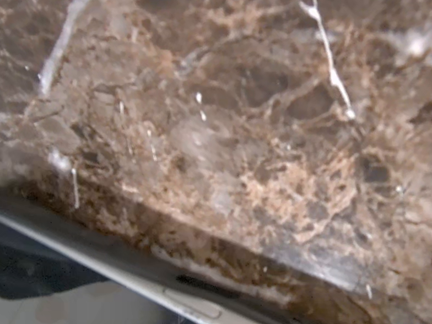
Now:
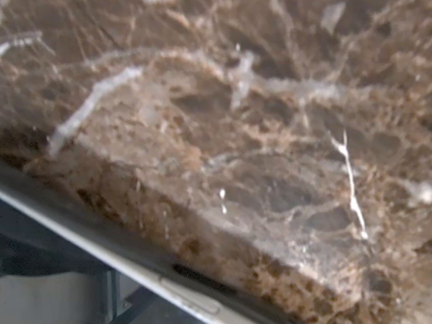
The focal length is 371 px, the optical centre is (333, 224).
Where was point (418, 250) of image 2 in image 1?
[414, 121]
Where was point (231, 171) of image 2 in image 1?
[203, 69]
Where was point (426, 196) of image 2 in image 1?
[416, 47]
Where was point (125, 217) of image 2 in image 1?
[115, 145]
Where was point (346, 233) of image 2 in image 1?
[331, 116]
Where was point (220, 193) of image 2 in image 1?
[196, 97]
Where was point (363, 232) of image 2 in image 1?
[349, 111]
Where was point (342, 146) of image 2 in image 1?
[312, 8]
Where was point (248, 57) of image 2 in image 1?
out of view
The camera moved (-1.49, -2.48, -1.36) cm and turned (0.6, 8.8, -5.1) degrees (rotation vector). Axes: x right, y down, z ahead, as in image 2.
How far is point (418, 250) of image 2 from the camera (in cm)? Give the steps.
Same point in image 1: (414, 121)
Lens distortion: small, but non-square pixels can throw off triangulation
Depth by eye ≈ 9.4 cm
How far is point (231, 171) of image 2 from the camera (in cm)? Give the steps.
Same point in image 1: (203, 69)
Lens distortion: small, but non-square pixels can throw off triangulation
Depth by eye ≈ 9.9 cm
